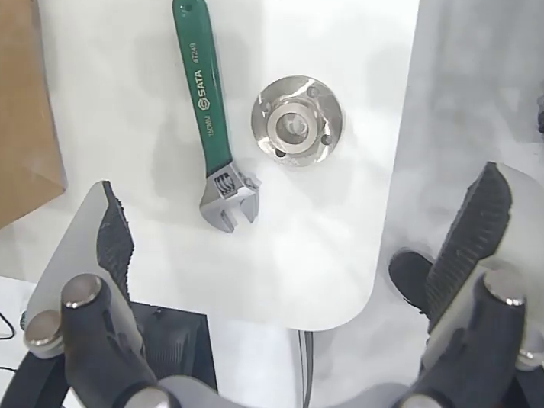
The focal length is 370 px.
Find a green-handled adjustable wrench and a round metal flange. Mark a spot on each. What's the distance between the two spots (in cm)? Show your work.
Green-handled adjustable wrench: pixel (227, 184), depth ≈ 24.4 cm
Round metal flange: pixel (295, 117), depth ≈ 22.5 cm
Difference in the image plane ≈ 6.1 cm
Depth difference = 24.4 − 22.5 = 1.9 cm
Straight-line distance = √(difference in the image plane² + depth difference²) = √(6.1² + 1.9²) = 6.4 cm
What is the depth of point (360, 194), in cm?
23.9
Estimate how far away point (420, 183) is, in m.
0.866
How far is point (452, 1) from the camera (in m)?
0.726
